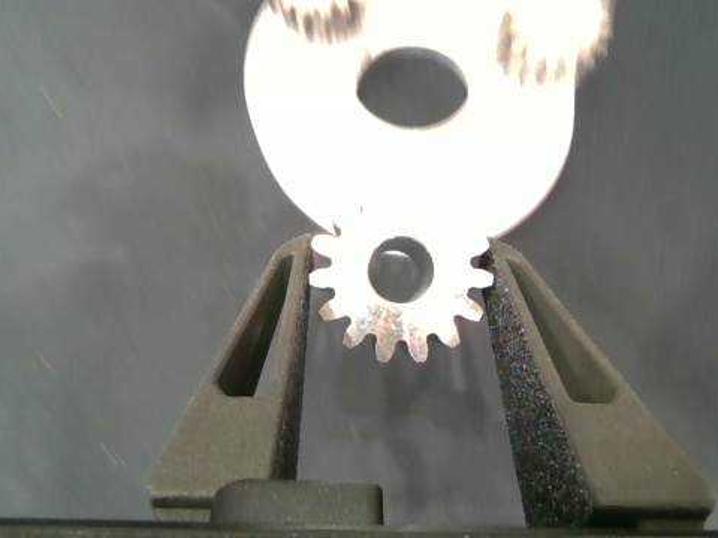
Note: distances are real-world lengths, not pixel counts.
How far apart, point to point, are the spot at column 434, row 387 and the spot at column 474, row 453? That's roughly 1.2 inches.
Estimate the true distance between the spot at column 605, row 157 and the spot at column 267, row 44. Approximately 6.3 inches.
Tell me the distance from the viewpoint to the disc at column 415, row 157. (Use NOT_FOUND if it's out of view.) About 8.2 inches from the camera.
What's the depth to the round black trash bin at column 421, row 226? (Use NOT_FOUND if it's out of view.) NOT_FOUND
